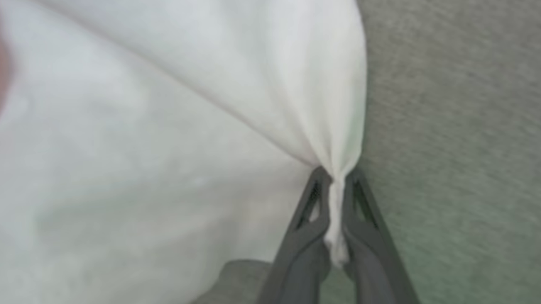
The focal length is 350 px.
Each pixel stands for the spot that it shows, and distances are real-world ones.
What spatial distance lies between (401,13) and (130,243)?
0.323 feet

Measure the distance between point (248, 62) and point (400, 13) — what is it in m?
0.044

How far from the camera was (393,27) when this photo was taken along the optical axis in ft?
0.299

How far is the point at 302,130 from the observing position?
0.094m

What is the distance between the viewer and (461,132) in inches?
3.48

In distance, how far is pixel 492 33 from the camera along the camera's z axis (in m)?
0.087

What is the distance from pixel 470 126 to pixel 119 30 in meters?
0.100

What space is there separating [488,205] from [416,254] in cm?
2.4

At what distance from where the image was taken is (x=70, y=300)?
0.342 ft

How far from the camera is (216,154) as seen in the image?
9.7 cm

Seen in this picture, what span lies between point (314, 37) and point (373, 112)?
2.5 cm

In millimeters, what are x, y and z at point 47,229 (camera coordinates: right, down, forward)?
(-60, 21, 104)

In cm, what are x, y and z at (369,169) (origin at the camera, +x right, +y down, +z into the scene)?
(2.7, 0.5, 9.2)

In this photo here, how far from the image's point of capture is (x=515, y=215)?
8.6cm

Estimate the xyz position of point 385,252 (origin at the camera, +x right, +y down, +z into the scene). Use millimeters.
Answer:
(23, 20, 67)

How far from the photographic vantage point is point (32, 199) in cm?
10.3

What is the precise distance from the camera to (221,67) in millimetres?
98

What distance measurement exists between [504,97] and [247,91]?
7.1 centimetres
